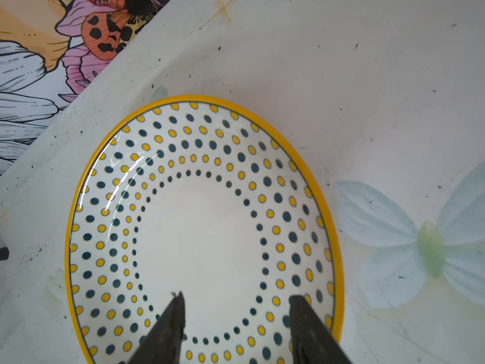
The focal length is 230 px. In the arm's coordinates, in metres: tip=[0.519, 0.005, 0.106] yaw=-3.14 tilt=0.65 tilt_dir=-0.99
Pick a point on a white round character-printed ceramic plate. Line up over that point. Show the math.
White round character-printed ceramic plate: pixel (201, 215)
Going straight down, the gripper lands at: (272, 263)
Offset right in the picture ≈ -0.058 m
Offset up in the picture ≈ 0.027 m
Picture right, in the arm's axes = (cos(yaw), sin(yaw)) = (cos(-3.14), sin(-3.14)) = (-1.000, -0.002)
Picture up, in the arm's axes = (-sin(yaw), cos(yaw)) = (0.002, -1.000)
Move = offset right · picture right + offset up · picture up = -0.058 · (-1.000, -0.002) + 0.027 · (0.002, -1.000) = (0.058, -0.027) m
New position = tip + move = (0.519, 0.005) + (0.058, -0.027) = (0.577, -0.022) m
Distance to move = √(0.058² + (-0.027)²) = 0.064 m
Lined up already (within 0.02 m)? 0.064 ≥ 0.02, so no
